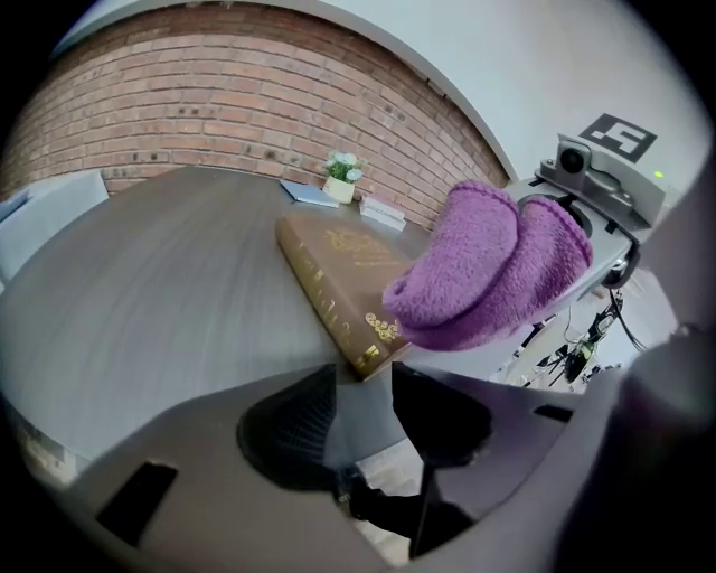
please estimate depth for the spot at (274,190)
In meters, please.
approximately 0.437 meters

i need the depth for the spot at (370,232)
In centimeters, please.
approximately 27.9 centimeters

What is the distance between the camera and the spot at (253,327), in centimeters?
approximately 11.9 centimeters

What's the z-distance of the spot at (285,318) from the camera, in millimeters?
approximately 139 millimeters

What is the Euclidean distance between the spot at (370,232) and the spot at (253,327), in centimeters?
approximately 22.5 centimeters

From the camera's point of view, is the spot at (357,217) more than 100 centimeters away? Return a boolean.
false

